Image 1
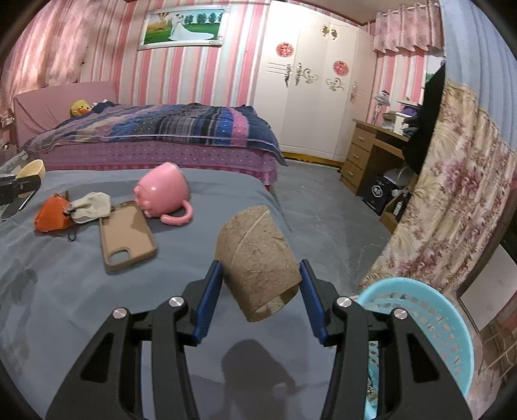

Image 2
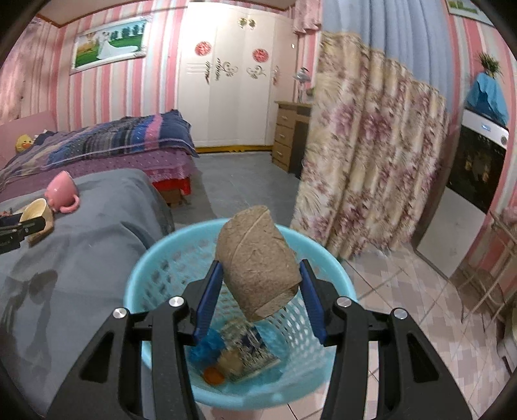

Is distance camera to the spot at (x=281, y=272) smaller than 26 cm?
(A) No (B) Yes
B
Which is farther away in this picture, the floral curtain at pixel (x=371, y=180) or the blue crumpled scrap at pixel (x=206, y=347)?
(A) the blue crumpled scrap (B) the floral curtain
B
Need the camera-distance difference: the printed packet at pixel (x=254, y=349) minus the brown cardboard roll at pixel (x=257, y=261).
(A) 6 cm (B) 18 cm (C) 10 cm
B
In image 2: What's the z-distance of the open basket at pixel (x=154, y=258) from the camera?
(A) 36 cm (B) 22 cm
B
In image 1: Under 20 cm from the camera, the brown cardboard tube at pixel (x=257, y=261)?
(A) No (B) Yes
B
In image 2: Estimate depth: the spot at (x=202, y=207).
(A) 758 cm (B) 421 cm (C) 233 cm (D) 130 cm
D
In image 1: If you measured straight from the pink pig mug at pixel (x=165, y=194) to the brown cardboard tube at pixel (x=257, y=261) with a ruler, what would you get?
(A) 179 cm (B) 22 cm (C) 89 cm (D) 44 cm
B
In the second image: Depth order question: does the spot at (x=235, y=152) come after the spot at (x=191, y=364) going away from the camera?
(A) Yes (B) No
A
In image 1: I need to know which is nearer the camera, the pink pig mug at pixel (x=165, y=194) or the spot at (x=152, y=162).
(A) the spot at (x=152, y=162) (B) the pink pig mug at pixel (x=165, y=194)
B
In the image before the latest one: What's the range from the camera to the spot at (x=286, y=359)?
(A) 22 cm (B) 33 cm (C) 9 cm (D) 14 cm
D
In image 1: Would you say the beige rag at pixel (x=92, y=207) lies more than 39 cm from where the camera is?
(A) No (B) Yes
A
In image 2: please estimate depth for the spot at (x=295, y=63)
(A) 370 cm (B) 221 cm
B
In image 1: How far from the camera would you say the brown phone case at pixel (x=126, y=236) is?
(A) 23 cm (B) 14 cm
A
